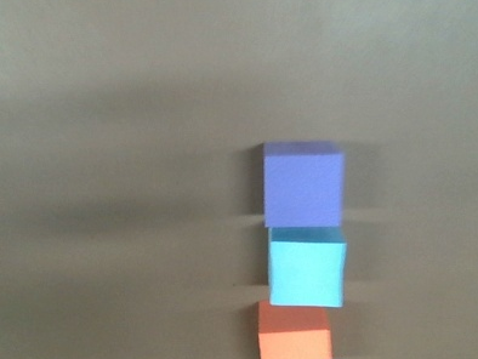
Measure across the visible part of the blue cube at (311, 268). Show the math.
Real size ≈ 6.2 cm
Edge pixels: (268, 268), (343, 268)
Size in the image = 343 - 268 = 75 px
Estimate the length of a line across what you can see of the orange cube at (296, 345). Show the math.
Real size ≈ 6.4 cm
Edge pixels: (259, 345), (331, 345)
Size in the image = 331 - 259 = 72 px
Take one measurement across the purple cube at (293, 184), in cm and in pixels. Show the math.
Real size ≈ 6.0 cm
Edge pixels: (263, 184), (342, 184)
Size in the image = 342 - 263 = 79 px
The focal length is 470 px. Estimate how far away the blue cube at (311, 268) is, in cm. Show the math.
Distance = focal length * real size / size in the image = 470 * 6.2 / 75 = 38.9 cm
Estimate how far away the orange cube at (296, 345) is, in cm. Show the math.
Distance = focal length * real size / size in the image = 470 * 6.4 / 72 = 41.8 cm
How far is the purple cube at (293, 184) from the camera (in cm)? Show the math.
Distance = focal length * real size / size in the image = 470 * 6.0 / 79 = 35.7 cm
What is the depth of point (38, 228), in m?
0.463
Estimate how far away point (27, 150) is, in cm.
43.7
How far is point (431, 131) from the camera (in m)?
0.399
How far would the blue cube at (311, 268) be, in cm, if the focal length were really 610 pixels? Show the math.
Distance = focal length * real size / size in the image = 610 * 6.2 / 75 = 50.4 cm
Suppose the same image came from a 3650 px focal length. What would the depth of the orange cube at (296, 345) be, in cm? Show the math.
Distance = focal length * real size / size in the image = 3650 * 6.4 / 72 = 324.4 cm
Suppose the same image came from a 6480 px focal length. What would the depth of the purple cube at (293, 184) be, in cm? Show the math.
Distance = focal length * real size / size in the image = 6480 * 6.0 / 79 = 492.2 cm
